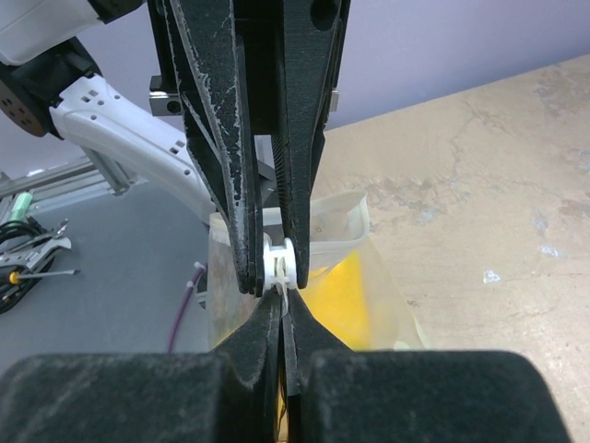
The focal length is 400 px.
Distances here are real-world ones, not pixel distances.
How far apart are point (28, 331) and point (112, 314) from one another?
13.0cm

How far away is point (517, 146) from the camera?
1.772 feet

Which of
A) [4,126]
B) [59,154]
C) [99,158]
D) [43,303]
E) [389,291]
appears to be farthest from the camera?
[59,154]

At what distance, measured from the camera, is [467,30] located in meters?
0.611

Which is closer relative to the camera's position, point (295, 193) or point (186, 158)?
point (295, 193)

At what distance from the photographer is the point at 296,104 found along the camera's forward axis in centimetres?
11.6

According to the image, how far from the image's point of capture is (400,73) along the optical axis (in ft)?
2.113

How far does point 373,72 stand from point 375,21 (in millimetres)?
77

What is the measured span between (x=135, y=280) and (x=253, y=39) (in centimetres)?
48.6

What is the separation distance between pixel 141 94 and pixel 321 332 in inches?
24.57

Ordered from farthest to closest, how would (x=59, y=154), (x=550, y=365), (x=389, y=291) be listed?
(x=59, y=154)
(x=389, y=291)
(x=550, y=365)

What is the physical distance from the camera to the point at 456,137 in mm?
581

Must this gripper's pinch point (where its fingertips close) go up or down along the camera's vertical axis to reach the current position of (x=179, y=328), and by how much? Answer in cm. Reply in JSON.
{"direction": "down", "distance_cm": 9.9}

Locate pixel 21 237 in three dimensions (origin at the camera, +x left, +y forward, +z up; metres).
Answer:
(0.460, 0.658, -0.027)

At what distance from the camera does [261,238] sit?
0.385 ft

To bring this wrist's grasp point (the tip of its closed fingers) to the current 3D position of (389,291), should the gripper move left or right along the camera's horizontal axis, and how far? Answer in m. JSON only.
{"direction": "right", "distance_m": 0.109}

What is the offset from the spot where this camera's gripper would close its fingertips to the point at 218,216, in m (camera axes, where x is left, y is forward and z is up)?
(0.070, 0.245, 0.033)

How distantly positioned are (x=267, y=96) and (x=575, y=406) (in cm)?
37.1

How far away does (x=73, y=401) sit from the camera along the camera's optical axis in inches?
1.25

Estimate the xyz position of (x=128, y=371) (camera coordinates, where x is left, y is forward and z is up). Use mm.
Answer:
(14, 34, -13)

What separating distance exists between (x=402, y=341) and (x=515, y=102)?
16.42 inches

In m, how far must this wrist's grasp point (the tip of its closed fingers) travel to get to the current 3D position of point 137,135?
0.307

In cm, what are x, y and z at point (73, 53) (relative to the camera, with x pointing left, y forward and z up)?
(22.5, 40.0, 17.1)

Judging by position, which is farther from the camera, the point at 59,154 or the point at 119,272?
the point at 59,154

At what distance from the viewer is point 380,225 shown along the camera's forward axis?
510 millimetres

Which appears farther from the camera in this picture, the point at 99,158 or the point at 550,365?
the point at 99,158

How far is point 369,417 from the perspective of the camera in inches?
1.24
